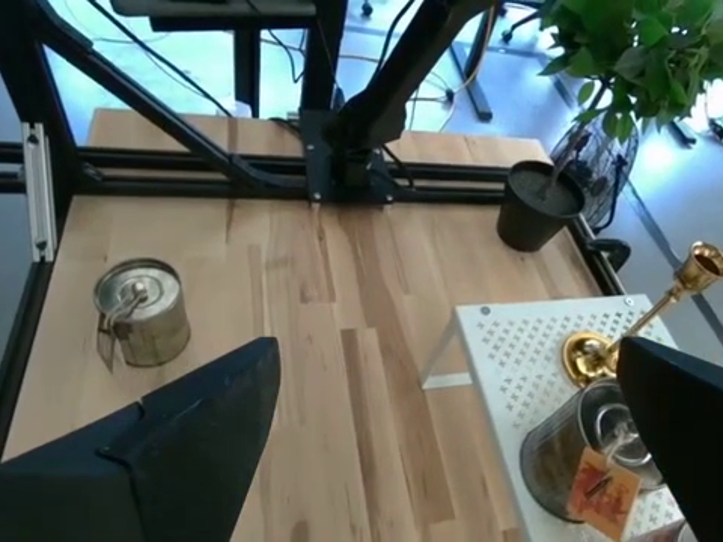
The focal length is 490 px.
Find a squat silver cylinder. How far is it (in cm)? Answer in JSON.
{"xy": [137, 294], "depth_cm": 46.4}
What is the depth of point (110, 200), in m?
0.64
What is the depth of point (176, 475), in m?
0.07
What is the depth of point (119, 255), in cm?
58.9
